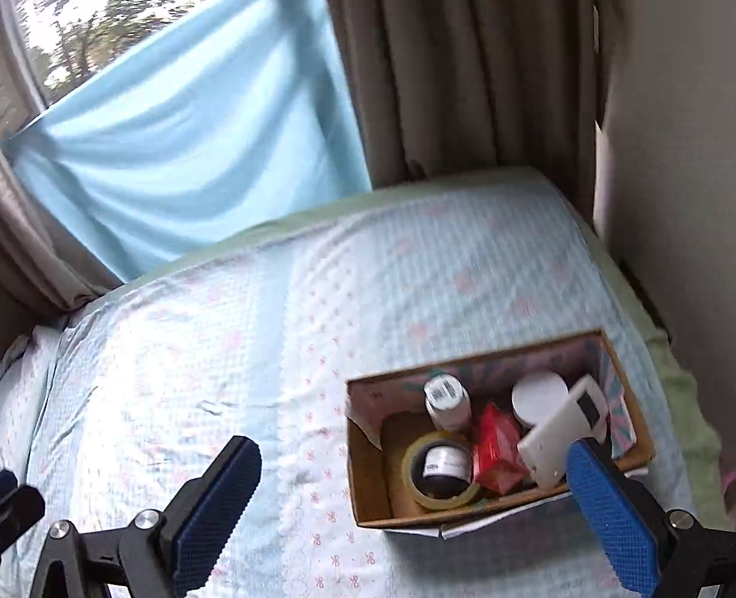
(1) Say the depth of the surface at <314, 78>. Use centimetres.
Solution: roughly 83.9 cm
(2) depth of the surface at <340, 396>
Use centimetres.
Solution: roughly 52.8 cm
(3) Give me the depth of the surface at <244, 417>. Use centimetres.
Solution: roughly 55.6 cm
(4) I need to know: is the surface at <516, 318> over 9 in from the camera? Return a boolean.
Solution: true
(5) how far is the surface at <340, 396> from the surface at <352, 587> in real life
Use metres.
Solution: roughly 0.276 m
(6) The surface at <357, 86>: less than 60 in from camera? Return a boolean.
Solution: true
